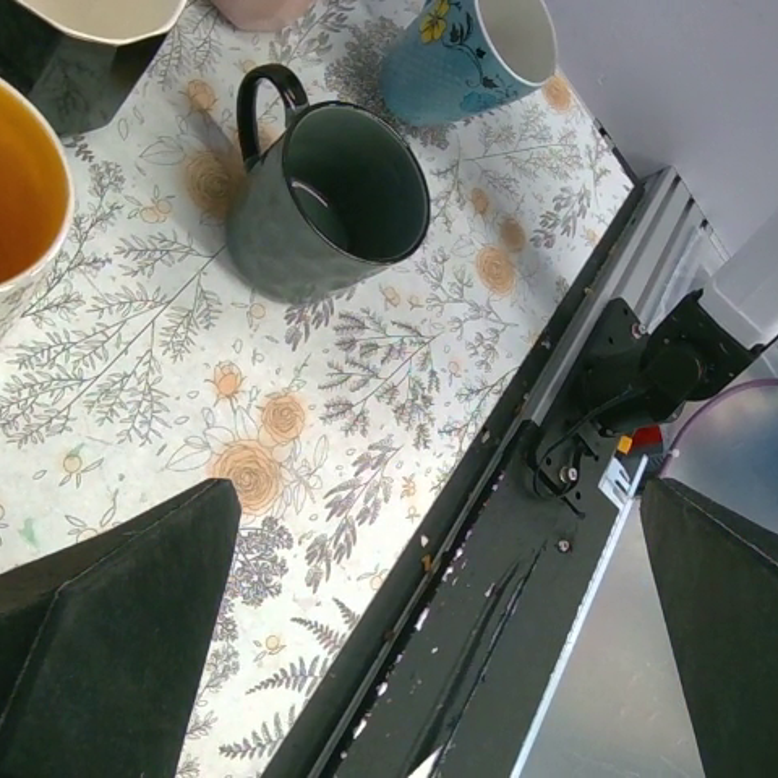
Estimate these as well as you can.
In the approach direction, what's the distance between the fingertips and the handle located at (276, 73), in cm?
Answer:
27.3 centimetres forward.
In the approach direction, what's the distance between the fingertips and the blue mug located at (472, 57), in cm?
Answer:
34.3 centimetres forward.
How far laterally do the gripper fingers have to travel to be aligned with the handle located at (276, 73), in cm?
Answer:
Maybe 8.9 centimetres to the left.
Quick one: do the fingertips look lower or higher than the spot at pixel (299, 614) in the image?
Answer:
In the image, the fingertips appear higher than the spot at pixel (299, 614).
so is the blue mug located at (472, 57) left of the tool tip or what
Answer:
No.
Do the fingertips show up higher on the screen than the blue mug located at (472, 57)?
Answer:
No.
